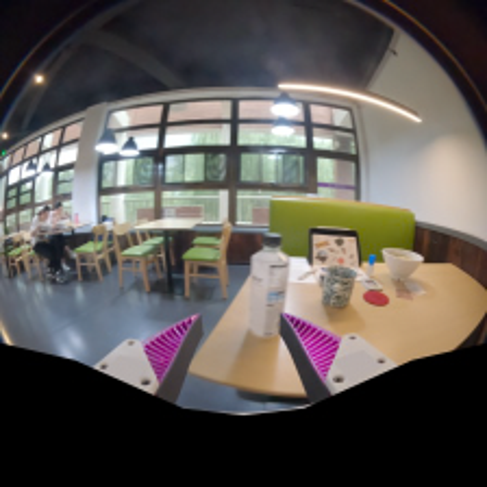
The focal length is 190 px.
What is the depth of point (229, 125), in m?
2.891
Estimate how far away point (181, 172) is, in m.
3.032
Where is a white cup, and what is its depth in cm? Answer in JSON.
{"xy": [401, 268], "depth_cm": 50.0}
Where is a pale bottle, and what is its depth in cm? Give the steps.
Pixel: (268, 290)
Endpoints: (252, 284), (286, 285)
Size in the image = sqrt((286 - 252)**2 + (285 - 284)**2) = 34 px
Physical size ~ 6.3 cm
Depth = focal length * physical size / size in the image = 190 * 6.3 / 34 = 35.2 cm
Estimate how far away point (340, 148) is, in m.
2.830
